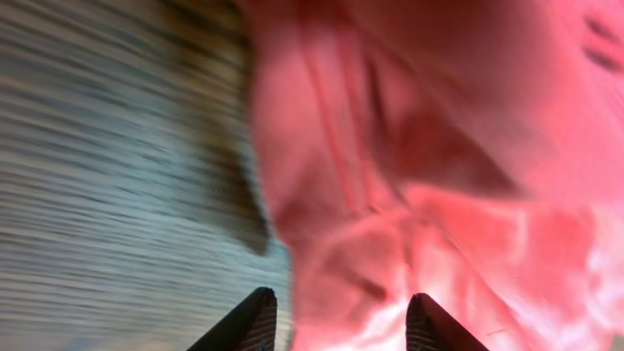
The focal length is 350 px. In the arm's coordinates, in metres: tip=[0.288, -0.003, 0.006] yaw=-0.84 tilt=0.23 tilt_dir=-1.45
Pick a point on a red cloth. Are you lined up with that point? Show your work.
Red cloth: at (470, 110)
Spot straight below the gripper: (330, 258)
Offset right in the picture ~ 0.038 m
Offset up in the picture ~ 0.047 m
Picture right, in the arm's axes = (cos(yaw), sin(yaw)) = (cos(-0.84), sin(-0.84)) = (0.667, -0.745)
Picture up, in the arm's axes = (-sin(yaw), cos(yaw)) = (0.745, 0.667)
Move = offset right * picture right + offset up * picture up = 0.038 * (0.667, -0.745) + 0.047 * (0.745, 0.667) = (0.060, 0.003) m
New position = tip + move = (0.288, -0.003) + (0.060, 0.003) = (0.348, 0.000) m
Length of the move = sqrt(0.060**2 + 0.003**2) = 0.060 m
Lined up (within 0.02 m)? 0.060 >= 0.02, so no
